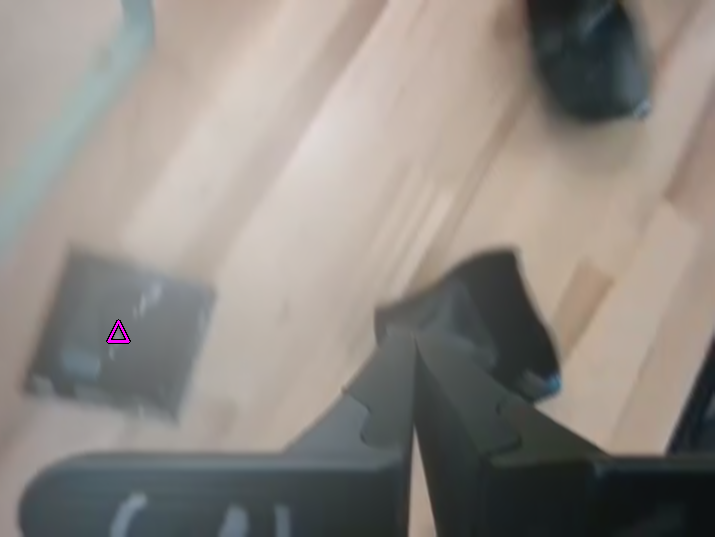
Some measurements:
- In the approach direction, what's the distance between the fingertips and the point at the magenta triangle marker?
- 0.084m
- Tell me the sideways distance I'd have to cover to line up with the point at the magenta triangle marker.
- left: 0.117m
